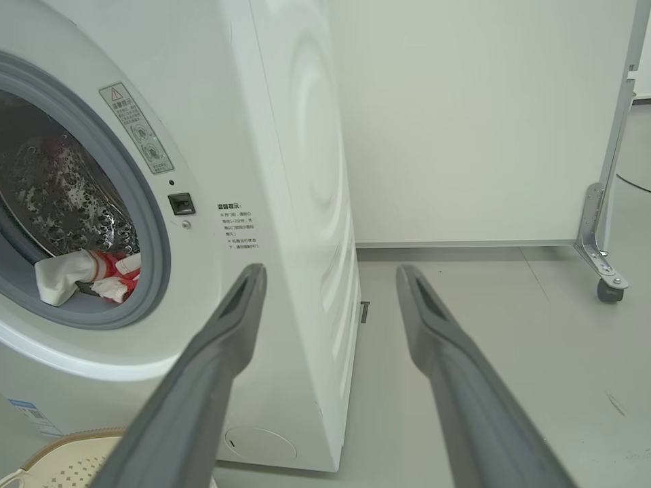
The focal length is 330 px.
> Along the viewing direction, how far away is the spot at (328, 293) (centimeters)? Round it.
47 cm
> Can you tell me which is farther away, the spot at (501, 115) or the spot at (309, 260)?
The spot at (501, 115)
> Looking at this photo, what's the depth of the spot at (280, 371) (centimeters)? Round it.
38 cm
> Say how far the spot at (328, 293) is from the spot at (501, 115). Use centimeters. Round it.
58 cm
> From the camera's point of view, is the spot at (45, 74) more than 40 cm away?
Nope
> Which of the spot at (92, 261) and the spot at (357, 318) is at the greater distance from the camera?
The spot at (357, 318)
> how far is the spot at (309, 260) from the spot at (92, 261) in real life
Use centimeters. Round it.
34 cm
